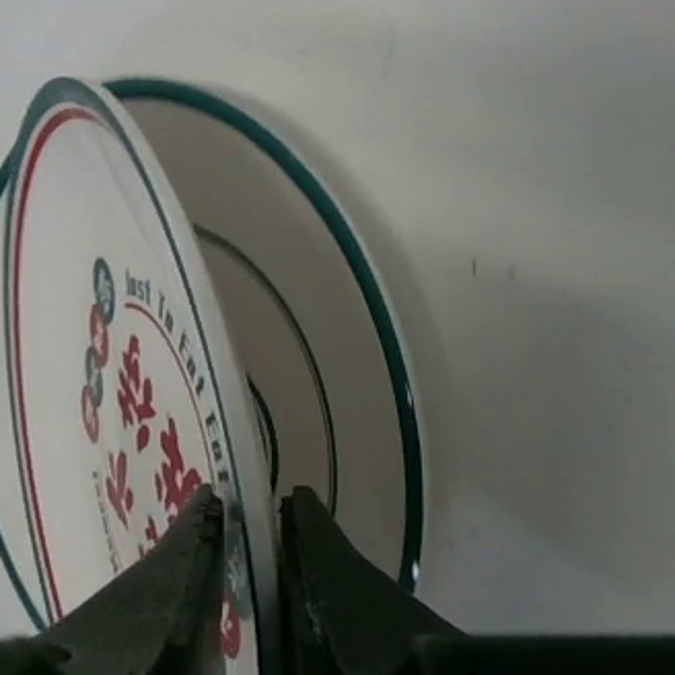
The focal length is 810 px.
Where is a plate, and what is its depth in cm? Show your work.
Position in the image: (305, 303)
Edge pixels: (206, 89), (413, 587)
Size in pixels = √((413 - 206)² + (587 - 89)²) = 539 px
Actual size ≈ 12.8 cm
Depth = focal length · actual size / size in pixels = 810 · 12.8 / 539 = 19.2 cm
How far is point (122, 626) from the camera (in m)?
0.08
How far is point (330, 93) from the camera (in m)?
0.17
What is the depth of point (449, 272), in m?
0.16
